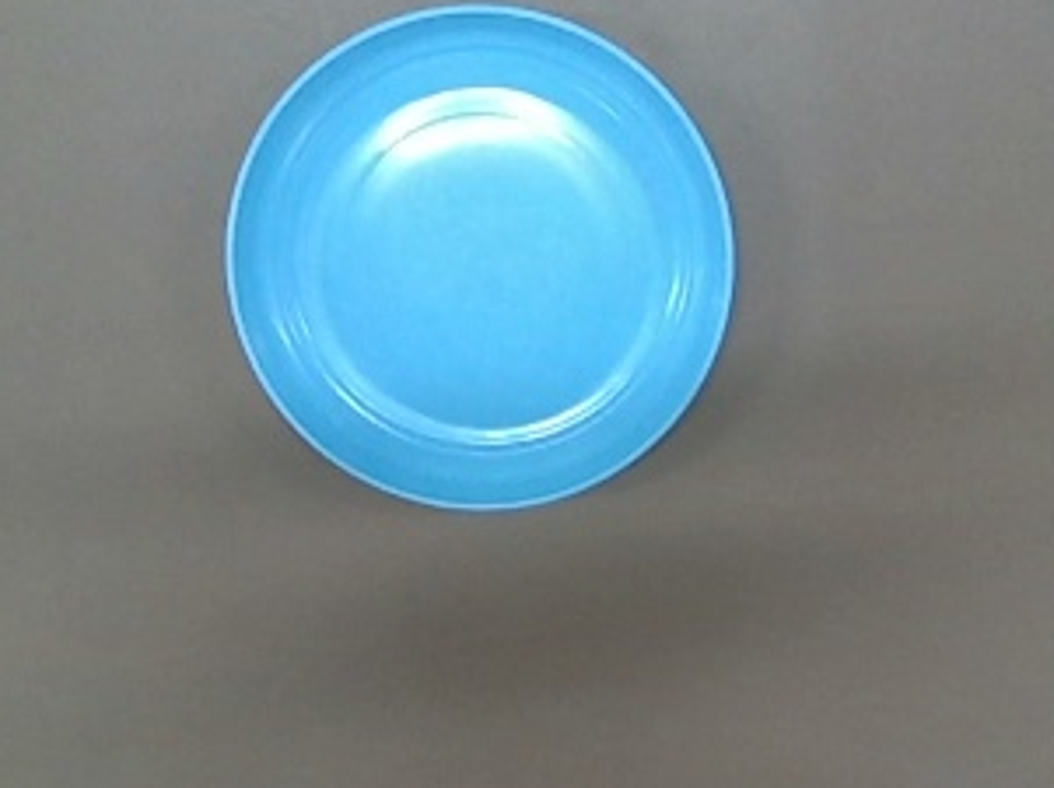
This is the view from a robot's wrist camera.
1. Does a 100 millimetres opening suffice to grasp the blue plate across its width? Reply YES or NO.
NO
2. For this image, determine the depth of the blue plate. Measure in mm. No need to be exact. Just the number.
547
